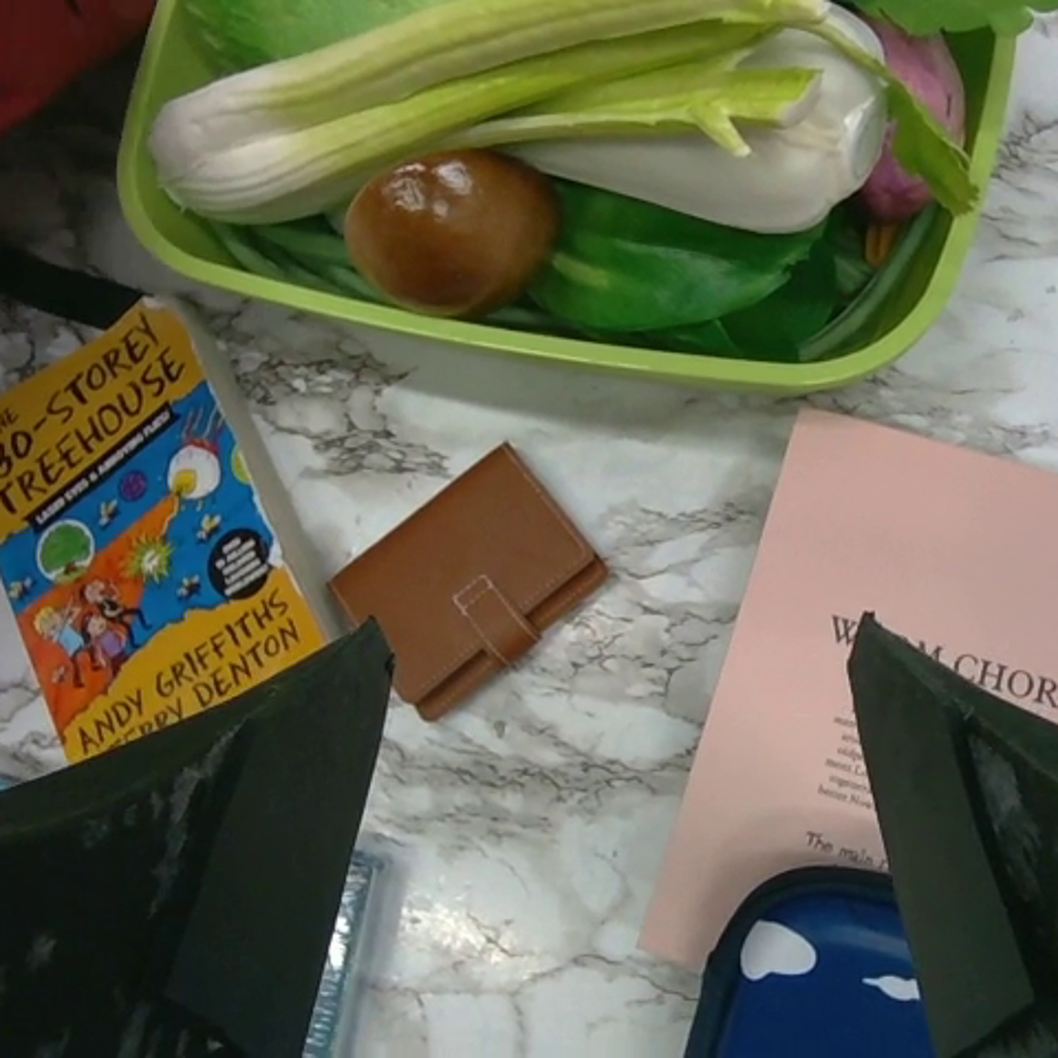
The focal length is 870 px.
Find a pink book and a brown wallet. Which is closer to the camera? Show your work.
Pink book: pixel (1030, 574), depth ≈ 32.9 cm
Brown wallet: pixel (477, 574), depth ≈ 37.6 cm
Comparison: 32.9 < 37.6
Closer to the camera: pink book
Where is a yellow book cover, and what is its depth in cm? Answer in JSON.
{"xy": [157, 600], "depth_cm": 37.9}
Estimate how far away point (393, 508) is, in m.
0.404
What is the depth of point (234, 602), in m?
0.374
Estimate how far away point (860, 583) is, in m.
0.332
